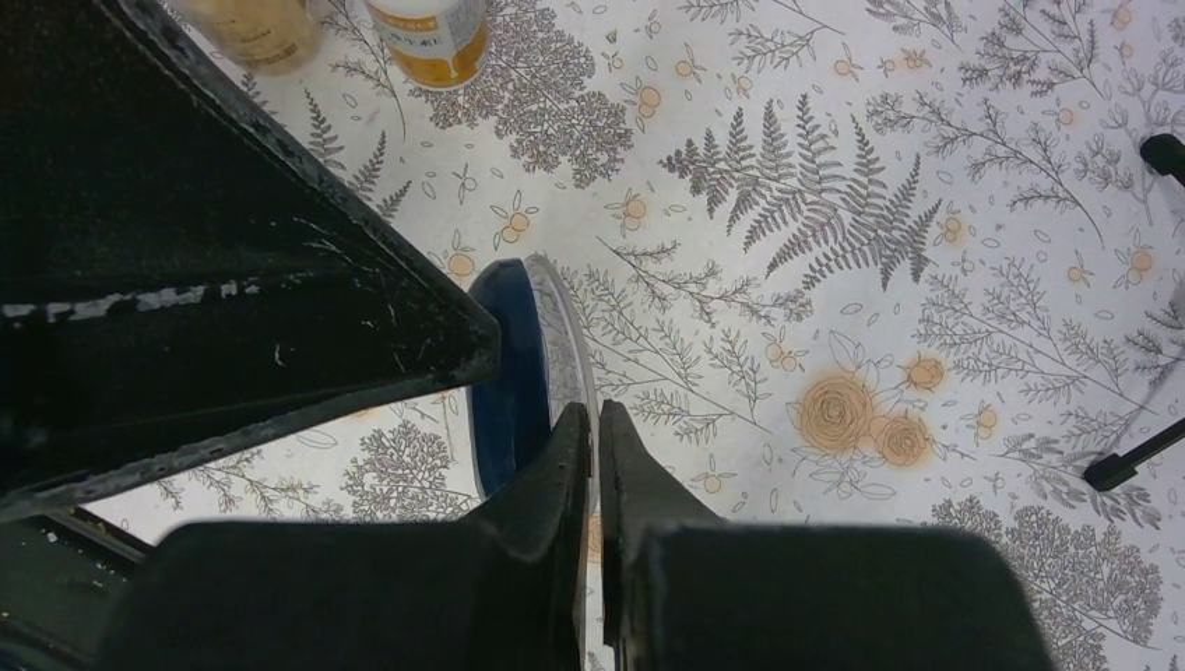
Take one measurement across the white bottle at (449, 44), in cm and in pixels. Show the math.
Actual size ≈ 4.8 cm
Endpoints: (387, 44), (488, 44)
Apparent size = 488 − 387 = 101 px
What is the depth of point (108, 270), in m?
0.079
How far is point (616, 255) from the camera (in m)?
0.316
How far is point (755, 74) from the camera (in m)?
0.324
